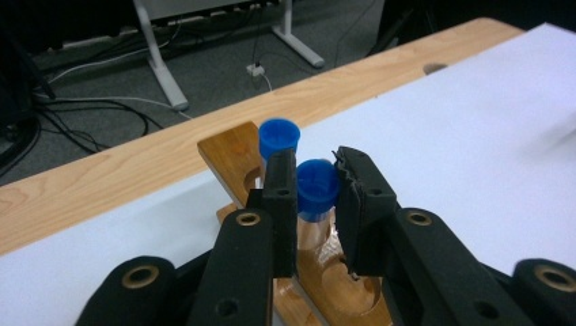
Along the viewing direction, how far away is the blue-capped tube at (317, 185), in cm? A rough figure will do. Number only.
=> 9
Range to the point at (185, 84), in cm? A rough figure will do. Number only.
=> 144
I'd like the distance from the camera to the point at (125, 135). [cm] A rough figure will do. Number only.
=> 120
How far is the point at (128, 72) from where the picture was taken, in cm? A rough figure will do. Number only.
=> 151
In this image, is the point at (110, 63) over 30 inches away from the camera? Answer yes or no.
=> yes
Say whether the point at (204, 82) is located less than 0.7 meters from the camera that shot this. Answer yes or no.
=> no
